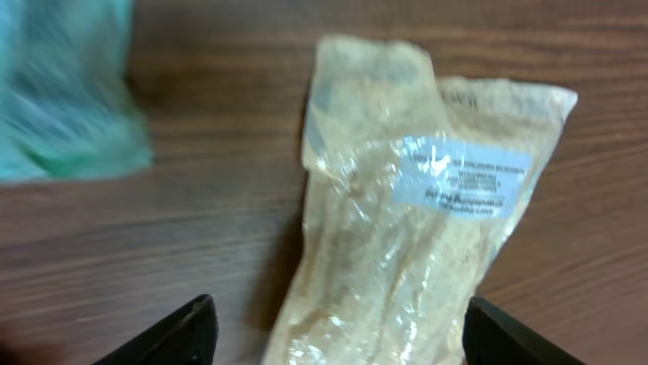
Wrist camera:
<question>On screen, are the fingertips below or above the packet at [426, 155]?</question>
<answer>Below.</answer>
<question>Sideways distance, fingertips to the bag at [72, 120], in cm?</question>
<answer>7.9 cm left.</answer>
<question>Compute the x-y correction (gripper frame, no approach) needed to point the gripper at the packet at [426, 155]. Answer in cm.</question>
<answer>3.8 cm right and 2.1 cm up.</answer>
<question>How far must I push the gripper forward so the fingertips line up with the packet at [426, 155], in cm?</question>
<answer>7.1 cm.</answer>
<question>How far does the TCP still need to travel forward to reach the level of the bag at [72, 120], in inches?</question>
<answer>1.1 in.</answer>
